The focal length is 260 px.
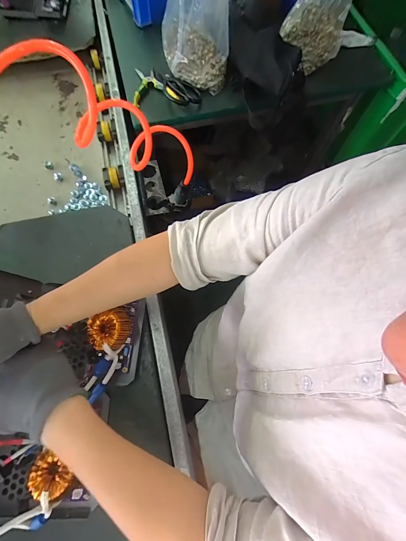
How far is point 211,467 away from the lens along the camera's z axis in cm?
49.5

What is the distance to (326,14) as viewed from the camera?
63.9 centimetres

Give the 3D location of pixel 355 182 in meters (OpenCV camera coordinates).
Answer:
(0.125, -0.073, 0.223)

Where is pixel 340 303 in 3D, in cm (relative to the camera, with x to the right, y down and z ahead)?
(11.9, 2.9, 23.6)

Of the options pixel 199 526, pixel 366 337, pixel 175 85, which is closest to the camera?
pixel 366 337

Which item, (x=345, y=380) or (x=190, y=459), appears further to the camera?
(x=190, y=459)

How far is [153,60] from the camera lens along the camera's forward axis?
65.6 cm

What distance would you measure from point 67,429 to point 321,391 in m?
0.26

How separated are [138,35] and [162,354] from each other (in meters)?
0.81

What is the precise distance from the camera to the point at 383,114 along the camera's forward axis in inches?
30.76

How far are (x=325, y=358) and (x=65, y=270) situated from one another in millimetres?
434

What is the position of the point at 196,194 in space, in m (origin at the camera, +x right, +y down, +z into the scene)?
(-0.031, -0.314, 1.068)

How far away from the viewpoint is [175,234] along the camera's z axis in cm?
34.2

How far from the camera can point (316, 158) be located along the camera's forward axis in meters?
1.09

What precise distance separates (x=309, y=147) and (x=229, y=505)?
3.569 ft

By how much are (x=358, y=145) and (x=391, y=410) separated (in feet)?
3.20

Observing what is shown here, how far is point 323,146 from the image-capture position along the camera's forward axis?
1019 millimetres

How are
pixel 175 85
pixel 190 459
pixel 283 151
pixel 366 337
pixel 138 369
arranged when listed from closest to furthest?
pixel 366 337, pixel 138 369, pixel 190 459, pixel 175 85, pixel 283 151

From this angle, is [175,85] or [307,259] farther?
[175,85]

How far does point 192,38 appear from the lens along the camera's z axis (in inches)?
23.86

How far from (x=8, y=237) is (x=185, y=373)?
0.46m

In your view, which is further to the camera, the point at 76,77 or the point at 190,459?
the point at 76,77

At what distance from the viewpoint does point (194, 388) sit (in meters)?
0.53
